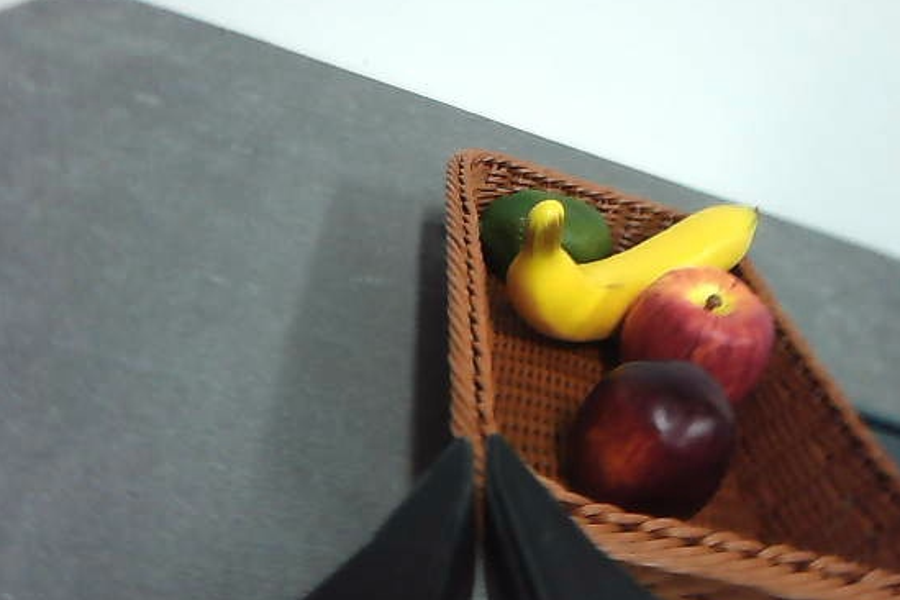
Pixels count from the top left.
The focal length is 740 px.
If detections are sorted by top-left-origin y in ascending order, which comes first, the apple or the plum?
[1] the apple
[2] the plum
1

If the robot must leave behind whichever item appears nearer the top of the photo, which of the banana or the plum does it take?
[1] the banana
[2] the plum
2

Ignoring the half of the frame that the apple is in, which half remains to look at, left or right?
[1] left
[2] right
1

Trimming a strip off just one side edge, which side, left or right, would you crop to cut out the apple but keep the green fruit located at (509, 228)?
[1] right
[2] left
1

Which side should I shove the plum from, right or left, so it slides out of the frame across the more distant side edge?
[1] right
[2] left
1

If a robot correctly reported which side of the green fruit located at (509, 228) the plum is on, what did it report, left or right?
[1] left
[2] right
2

